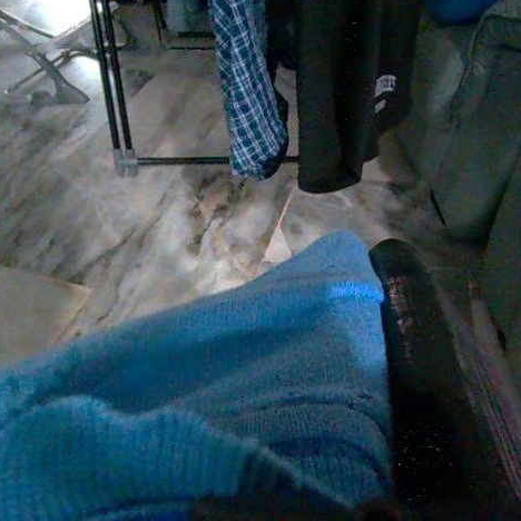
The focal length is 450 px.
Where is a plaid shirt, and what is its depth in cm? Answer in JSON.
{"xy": [256, 128], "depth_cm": 58.1}
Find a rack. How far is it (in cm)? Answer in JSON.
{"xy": [128, 164], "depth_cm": 110.5}
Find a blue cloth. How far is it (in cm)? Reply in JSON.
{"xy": [246, 390], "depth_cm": 6.9}
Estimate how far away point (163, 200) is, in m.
1.101
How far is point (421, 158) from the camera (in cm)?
112.5
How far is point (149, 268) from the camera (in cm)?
96.3
